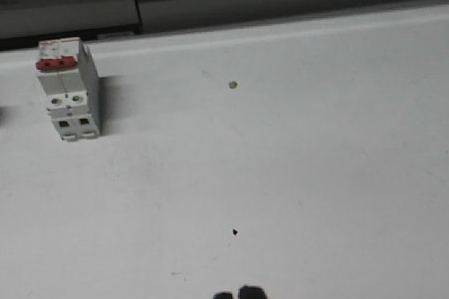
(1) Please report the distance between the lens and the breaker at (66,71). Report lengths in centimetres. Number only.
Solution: 40.8
